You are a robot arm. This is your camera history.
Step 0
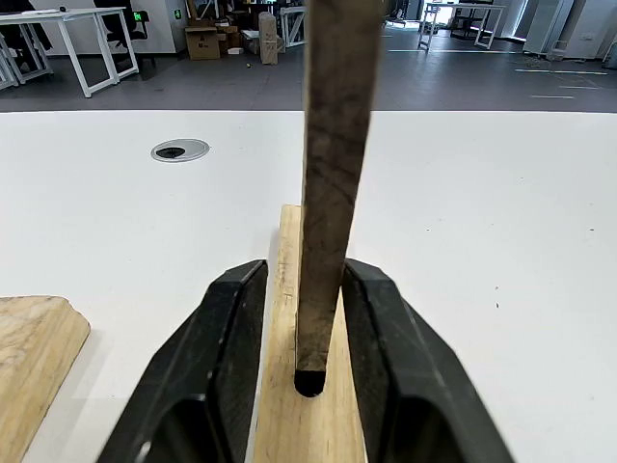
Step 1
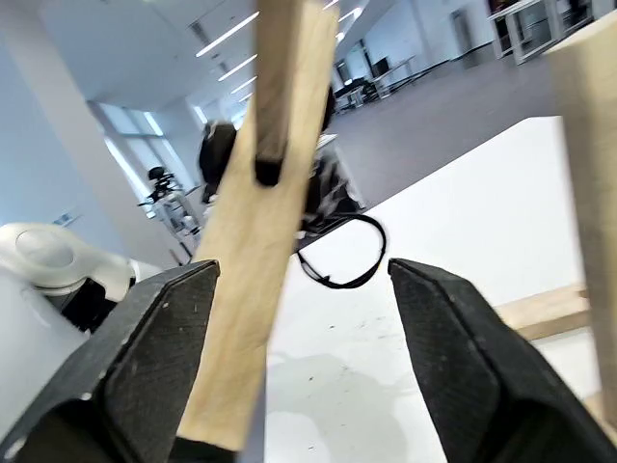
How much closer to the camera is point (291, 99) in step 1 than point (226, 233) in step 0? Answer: 71 mm
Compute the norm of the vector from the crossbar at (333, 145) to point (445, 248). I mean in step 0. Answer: roughly 177 mm
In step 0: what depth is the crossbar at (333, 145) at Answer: roughly 60 mm
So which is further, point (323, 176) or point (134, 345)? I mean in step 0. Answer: point (134, 345)
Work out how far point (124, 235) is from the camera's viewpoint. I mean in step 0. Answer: roughly 214 mm
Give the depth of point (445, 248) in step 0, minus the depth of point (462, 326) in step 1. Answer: 148 mm
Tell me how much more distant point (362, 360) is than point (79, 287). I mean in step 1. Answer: roughly 94 mm
